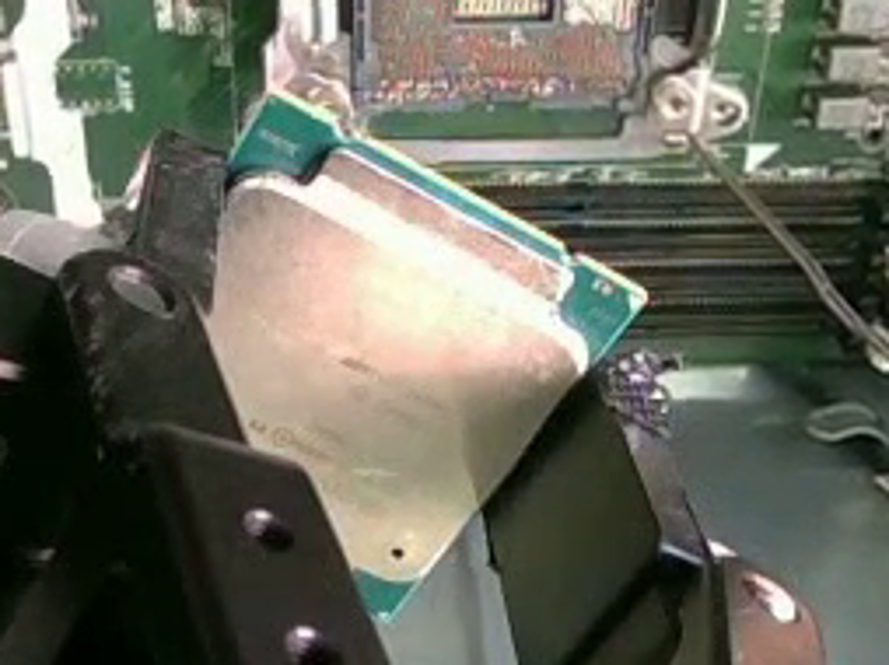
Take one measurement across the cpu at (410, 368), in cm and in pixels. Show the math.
Physical size: about 4.2 cm
Opposite edges: (221, 212), (515, 455)
Size in pixels = sqrt((515 - 221)^2 + (455 - 212)^2) = 381 px
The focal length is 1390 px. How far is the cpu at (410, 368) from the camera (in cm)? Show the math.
Distance = focal length * physical size / size in pixels = 1390 * 4.2 / 381 = 15.3 cm
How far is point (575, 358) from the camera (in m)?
0.144
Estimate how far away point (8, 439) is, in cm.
11.4
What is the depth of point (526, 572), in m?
0.144
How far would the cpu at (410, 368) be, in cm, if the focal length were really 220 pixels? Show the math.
Distance = focal length * physical size / size in pixels = 220 * 4.2 / 381 = 2.4 cm
